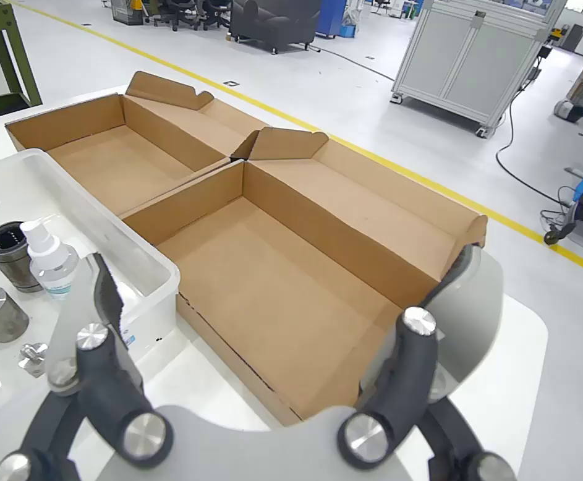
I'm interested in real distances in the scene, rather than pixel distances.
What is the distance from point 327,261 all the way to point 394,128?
2207 mm

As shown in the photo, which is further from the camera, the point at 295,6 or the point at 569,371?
the point at 295,6

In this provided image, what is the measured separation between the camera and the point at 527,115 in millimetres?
3138

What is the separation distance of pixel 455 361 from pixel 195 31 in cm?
456.0

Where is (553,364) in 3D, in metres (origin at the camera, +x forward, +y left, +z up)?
(1.112, -0.985, -0.467)

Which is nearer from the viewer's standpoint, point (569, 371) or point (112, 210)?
point (112, 210)

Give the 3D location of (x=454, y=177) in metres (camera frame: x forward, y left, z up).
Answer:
(1.933, -1.045, 0.408)

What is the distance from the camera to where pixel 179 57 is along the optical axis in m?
2.721

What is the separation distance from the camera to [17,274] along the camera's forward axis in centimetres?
29.0

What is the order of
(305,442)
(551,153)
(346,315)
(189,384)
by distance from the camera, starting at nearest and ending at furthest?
(305,442) < (189,384) < (346,315) < (551,153)

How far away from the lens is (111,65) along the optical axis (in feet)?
7.590

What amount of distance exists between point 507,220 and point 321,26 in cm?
374.3

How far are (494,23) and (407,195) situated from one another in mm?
2249

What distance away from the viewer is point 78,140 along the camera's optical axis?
0.520 meters

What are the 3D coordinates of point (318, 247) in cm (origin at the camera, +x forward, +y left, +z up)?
(43.3, -3.6, -1.0)

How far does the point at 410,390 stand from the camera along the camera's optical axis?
0.073 m

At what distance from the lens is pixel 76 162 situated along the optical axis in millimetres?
479

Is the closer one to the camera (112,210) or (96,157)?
(112,210)

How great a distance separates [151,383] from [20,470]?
253mm

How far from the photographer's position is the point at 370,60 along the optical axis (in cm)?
367.8

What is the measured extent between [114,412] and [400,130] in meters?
2.567

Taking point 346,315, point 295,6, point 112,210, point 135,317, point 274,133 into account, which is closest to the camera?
point 135,317

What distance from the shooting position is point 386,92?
9.439 feet
